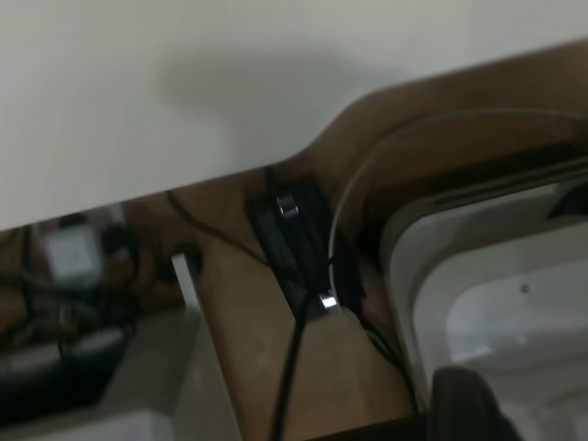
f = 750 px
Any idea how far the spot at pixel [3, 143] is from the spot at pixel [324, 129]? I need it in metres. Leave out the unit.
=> 0.171
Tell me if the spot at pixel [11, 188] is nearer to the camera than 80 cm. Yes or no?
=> yes
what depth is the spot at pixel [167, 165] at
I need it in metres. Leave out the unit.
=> 0.410
